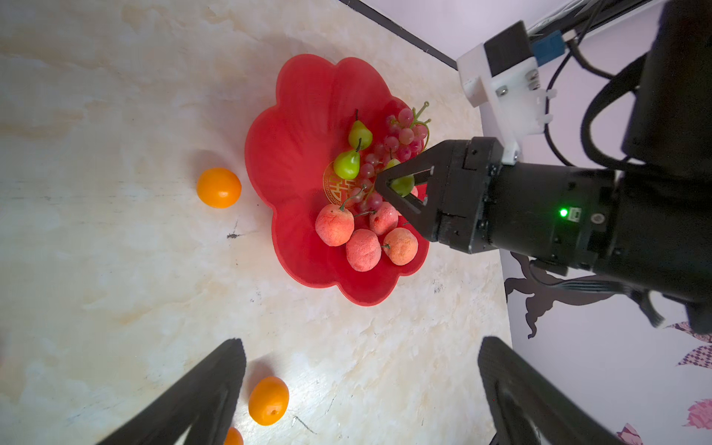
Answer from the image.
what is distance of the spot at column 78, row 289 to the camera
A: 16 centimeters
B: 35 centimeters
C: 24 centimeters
A
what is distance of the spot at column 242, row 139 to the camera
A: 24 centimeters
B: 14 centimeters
A
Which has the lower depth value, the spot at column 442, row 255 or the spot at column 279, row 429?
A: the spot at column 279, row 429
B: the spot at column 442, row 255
A
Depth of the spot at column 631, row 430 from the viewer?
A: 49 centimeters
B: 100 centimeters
A
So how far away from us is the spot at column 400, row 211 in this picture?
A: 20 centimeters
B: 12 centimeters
A
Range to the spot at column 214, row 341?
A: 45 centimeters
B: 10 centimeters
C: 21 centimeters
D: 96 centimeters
C
